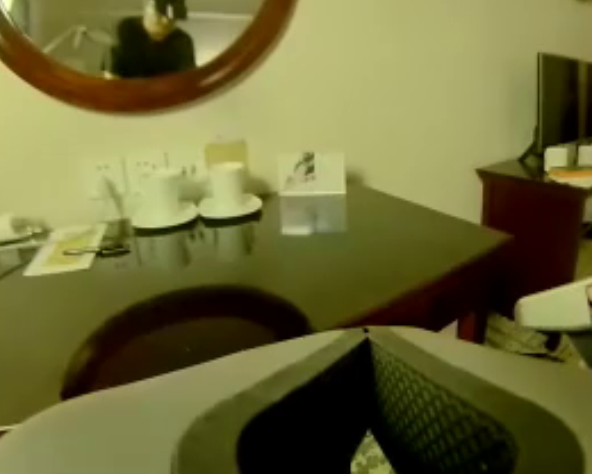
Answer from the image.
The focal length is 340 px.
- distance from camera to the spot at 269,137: 0.88 m.
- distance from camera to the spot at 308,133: 0.92 m.
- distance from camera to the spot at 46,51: 0.60 m.
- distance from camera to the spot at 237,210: 0.76 m.
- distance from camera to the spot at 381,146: 1.03 m.
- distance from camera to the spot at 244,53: 0.77 m.
